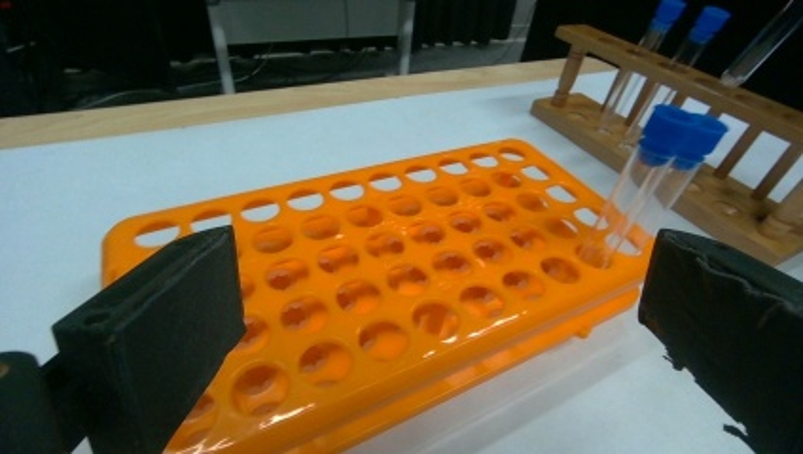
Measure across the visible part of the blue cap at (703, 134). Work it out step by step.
Real span ~ 1.9 cm
Endpoints: (693, 166), (709, 118)
Span in the image = sqrt((709 - 693)**2 + (166 - 118)**2) = 51 px
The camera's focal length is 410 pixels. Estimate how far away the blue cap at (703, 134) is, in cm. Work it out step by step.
Distance from the camera = focal length * real span / span in the image = 410 * 1.9 / 51 = 15.3 cm
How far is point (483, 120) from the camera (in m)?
0.402
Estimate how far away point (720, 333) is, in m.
0.069
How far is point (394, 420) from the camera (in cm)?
16.2
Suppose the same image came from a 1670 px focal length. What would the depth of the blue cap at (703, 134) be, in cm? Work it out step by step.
Distance from the camera = focal length * real span / span in the image = 1670 * 1.9 / 51 = 62.2 cm
